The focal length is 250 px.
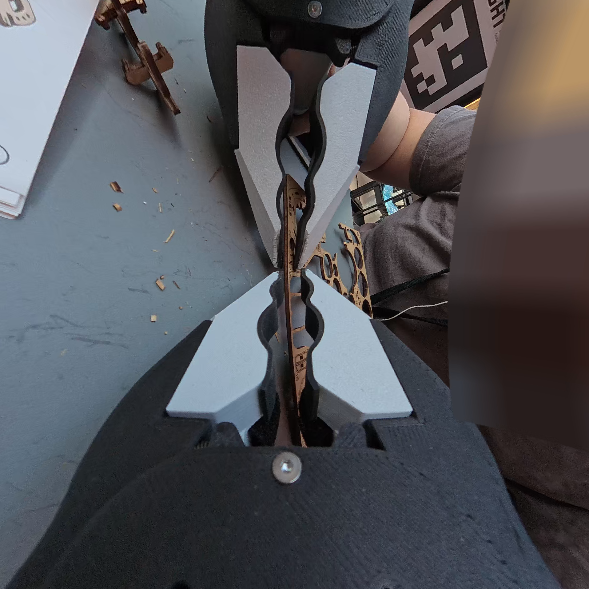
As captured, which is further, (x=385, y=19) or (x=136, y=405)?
(x=385, y=19)

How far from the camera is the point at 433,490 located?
4.7 centimetres

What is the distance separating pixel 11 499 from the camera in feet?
0.201

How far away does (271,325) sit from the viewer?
0.104 m

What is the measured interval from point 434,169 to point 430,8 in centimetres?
48.5

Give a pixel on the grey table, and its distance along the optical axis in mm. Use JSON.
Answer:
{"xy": [95, 287], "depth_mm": 84}

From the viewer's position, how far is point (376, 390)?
0.227 feet

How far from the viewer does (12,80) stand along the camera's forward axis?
0.237 feet

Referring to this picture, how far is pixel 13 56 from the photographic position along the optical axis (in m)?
0.073

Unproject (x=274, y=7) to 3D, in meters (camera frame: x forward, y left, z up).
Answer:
(0.104, 0.008, 0.120)

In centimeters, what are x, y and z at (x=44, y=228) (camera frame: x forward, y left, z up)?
(7.7, 7.7, 2.0)

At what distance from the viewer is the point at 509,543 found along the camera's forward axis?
43 millimetres

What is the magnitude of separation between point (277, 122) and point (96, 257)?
0.098 metres

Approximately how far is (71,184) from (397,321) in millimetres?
310

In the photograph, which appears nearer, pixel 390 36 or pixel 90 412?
pixel 90 412

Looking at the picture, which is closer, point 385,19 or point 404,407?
point 404,407

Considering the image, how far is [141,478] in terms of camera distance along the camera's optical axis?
0.160ft

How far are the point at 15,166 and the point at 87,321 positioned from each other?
4.8cm

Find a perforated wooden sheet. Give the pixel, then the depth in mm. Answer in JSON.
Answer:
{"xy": [359, 265], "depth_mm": 288}
